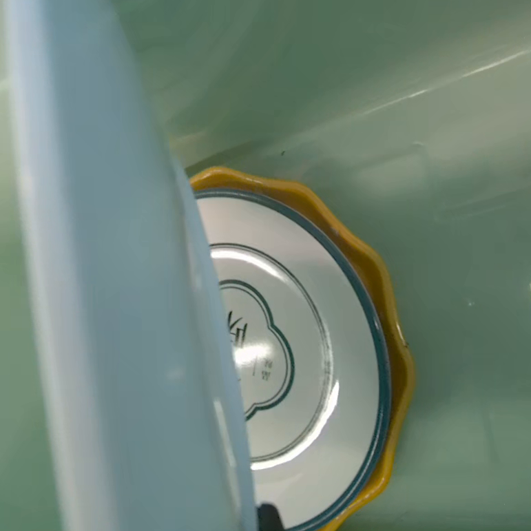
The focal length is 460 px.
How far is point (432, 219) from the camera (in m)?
0.224
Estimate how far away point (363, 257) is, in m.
0.204
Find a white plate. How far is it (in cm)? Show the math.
Location: (303, 319)
Edge pixels: (278, 202), (339, 513)
Size in the image = sqrt((339 - 278)**2 + (513 - 202)**2) = 317 px
Physical size ~ 14.0 cm
Depth = focal length * physical size / size in the image = 460 * 14.0 / 317 = 20.3 cm
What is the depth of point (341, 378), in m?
0.212
